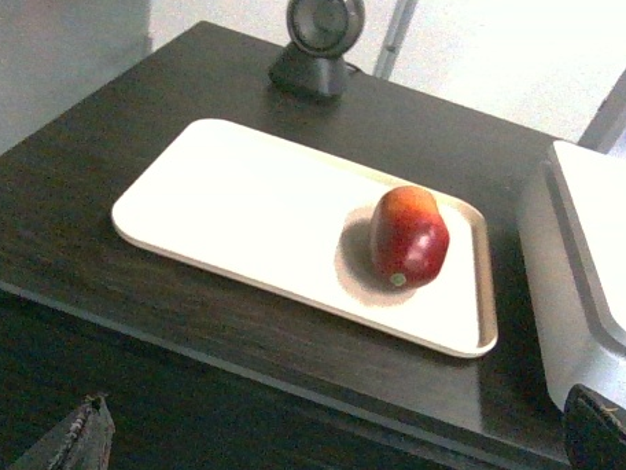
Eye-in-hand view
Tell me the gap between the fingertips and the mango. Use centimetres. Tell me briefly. Approximately 32 centimetres.
